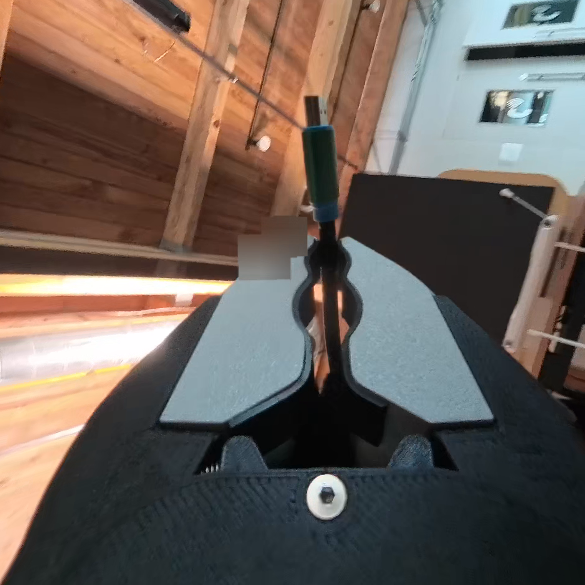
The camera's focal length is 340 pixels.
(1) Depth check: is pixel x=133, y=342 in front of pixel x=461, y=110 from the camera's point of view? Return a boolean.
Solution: True
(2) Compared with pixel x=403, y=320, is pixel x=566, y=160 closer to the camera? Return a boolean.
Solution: False
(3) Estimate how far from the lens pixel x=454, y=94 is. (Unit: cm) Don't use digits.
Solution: Four hundred twenty-eight centimetres
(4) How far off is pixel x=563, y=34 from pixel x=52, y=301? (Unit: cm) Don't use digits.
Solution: Five hundred seventy-seven centimetres
